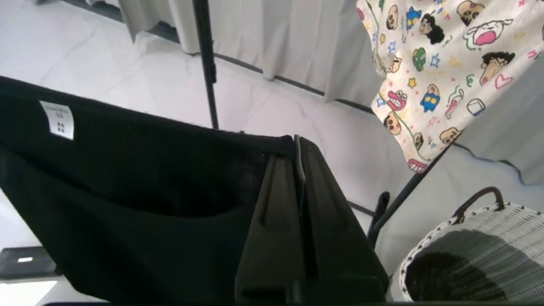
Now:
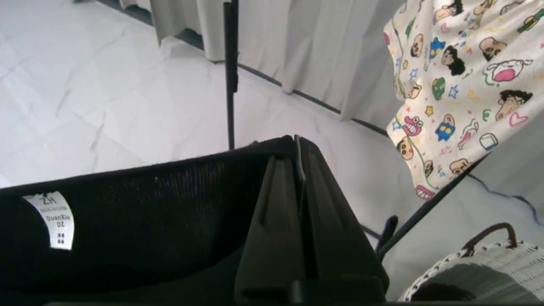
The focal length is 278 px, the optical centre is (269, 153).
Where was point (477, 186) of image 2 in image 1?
[463, 154]
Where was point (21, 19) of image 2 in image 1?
out of view
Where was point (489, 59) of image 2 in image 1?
[467, 24]
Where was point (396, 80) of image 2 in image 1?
[375, 55]
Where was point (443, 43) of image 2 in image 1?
[419, 12]
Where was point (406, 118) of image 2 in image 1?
[390, 93]
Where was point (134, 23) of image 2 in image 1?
[104, 20]
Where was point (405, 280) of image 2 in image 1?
[399, 253]
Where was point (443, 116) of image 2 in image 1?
[426, 86]
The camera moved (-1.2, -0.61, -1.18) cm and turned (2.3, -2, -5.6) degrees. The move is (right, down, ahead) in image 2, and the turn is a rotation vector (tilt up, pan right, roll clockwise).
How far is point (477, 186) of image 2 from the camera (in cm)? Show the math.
Same point in image 1: (463, 154)
Lens distortion: small
Without the rotation = (463, 154) rotated by (-2.3, 2, 5.6) degrees = (477, 185)
Parallax in y = 185 - 186 = -1 px, too small to triangulate
Depth by eye ≈ 133.5 cm
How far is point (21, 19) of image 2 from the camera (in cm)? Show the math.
Same point in image 1: out of view, so can't triangulate
Depth by eye ≈ 199.3 cm
